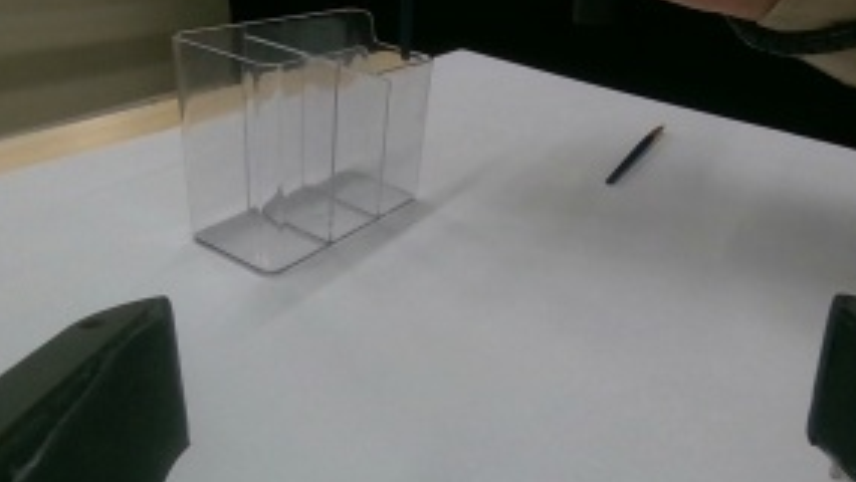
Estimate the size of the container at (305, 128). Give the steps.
Actual span ≈ 12.9 cm
Edges: (186, 154), (423, 128)
Span in the image = sqrt((423 - 186)^2 + (154 - 128)^2) = 238 px
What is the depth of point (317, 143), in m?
0.302
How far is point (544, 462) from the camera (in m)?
0.232
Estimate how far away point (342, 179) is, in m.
0.328
